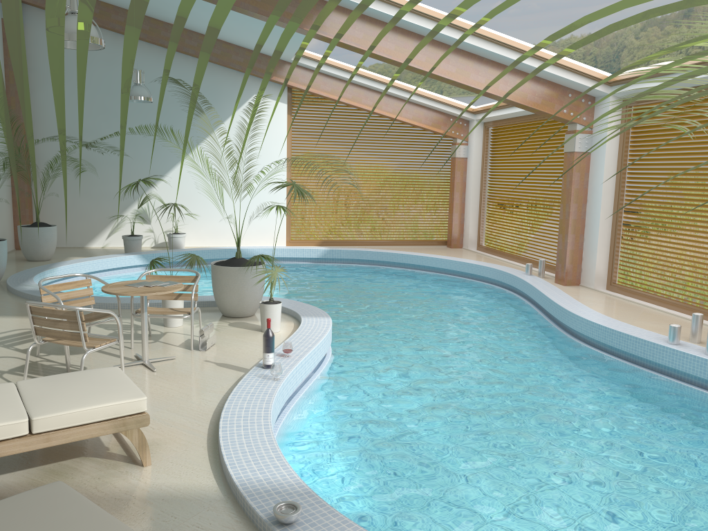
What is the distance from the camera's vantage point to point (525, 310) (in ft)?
31.1

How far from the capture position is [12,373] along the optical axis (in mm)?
5274

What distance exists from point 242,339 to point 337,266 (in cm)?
694

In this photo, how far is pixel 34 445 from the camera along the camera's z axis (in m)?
3.31

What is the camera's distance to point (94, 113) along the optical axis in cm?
1304

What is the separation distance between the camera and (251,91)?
13683mm

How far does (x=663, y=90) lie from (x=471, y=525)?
2.66 meters

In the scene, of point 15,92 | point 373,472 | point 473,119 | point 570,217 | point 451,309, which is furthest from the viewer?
point 473,119

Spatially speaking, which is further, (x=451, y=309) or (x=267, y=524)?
(x=451, y=309)

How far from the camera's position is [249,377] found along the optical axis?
5063 mm

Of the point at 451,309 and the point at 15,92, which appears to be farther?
the point at 15,92

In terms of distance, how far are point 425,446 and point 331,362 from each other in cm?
216

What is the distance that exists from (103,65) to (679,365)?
39.7 ft

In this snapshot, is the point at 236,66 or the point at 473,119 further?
the point at 473,119

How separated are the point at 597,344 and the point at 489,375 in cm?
193

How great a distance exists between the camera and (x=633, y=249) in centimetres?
961

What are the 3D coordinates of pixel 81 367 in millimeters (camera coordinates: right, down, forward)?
(-2090, 783, 4709)

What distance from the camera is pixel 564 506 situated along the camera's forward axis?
12.6 ft

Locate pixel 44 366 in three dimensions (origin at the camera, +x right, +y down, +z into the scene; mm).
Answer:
(-2763, 898, 5476)

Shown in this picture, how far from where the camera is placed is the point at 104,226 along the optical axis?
13424mm

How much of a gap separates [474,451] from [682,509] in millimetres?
1377

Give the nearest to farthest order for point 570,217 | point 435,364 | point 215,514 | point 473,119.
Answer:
point 215,514, point 435,364, point 570,217, point 473,119

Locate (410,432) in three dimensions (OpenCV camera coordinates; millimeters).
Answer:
(449, 1329, 4880)
